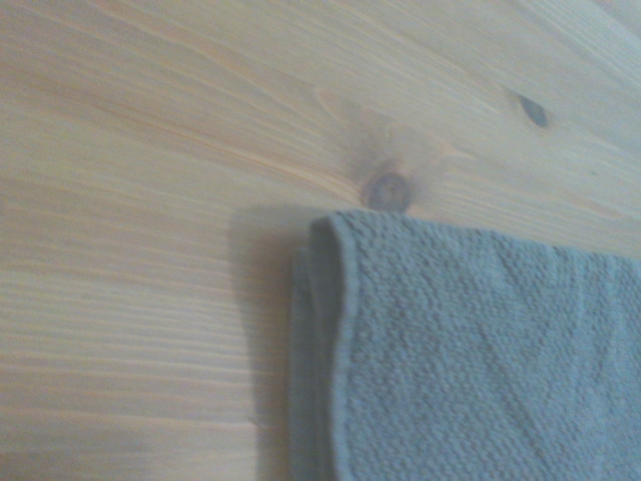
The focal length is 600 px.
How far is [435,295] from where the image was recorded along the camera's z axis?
23.1cm

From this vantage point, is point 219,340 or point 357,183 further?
point 357,183

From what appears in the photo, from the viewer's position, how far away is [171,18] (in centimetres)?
21.4

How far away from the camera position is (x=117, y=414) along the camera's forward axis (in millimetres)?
178

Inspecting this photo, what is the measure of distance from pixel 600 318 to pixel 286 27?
210 millimetres

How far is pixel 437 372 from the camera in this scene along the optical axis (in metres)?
0.231

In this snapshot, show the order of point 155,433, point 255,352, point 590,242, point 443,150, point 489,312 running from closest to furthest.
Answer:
point 155,433
point 255,352
point 489,312
point 443,150
point 590,242

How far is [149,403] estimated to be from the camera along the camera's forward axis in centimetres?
18.4

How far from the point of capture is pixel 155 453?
0.599 feet

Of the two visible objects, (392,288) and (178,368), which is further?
(392,288)

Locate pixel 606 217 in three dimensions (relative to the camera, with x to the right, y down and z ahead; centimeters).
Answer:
(18.0, -1.9, 38.1)

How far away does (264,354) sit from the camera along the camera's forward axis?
212 mm

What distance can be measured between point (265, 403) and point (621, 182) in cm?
30.7

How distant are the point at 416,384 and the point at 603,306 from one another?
5.68 inches

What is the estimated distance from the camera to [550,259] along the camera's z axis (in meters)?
0.290

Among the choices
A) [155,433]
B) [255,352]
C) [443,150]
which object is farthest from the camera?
[443,150]

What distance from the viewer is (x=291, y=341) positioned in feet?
0.710

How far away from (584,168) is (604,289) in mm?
91

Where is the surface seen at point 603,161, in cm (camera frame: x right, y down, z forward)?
(18.3, -5.5, 39.2)

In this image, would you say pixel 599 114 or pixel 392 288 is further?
pixel 599 114

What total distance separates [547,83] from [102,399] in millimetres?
311

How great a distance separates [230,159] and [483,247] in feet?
0.373

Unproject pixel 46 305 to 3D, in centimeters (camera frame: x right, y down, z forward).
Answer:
(-7.6, 1.6, 17.2)
